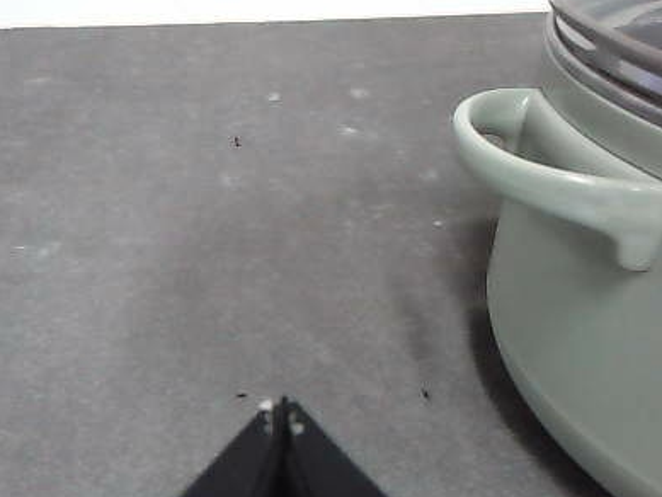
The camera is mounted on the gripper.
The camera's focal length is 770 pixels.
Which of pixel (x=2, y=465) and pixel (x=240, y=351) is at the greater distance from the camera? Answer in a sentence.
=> Of the two, pixel (x=2, y=465) and pixel (x=240, y=351), the farther is pixel (x=240, y=351).
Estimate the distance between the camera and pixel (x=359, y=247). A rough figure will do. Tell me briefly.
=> The camera sees pixel (x=359, y=247) at a depth of 40 centimetres.
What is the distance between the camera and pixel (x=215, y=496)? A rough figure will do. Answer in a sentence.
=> From where the picture was taken, pixel (x=215, y=496) is about 9 centimetres away.
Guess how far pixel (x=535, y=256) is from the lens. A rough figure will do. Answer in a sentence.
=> The distance between the camera and pixel (x=535, y=256) comes out to 25 centimetres.
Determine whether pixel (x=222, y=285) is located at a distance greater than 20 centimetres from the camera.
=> Yes
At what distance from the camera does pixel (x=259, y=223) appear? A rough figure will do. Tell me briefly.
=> Looking through the camera, pixel (x=259, y=223) is about 42 centimetres away.
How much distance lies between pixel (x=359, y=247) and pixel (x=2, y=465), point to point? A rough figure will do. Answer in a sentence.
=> Measured in 3D, the distance from pixel (x=359, y=247) to pixel (x=2, y=465) is 20 centimetres.
